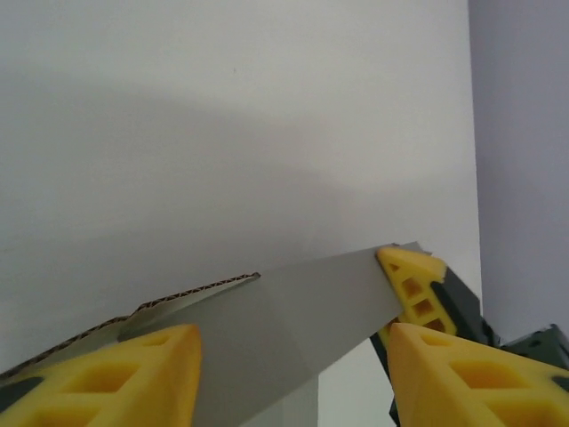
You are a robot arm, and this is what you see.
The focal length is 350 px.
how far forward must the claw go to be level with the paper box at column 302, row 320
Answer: Approx. 2.9 centimetres
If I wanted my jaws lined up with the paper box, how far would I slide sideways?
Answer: Right: 0.5 centimetres
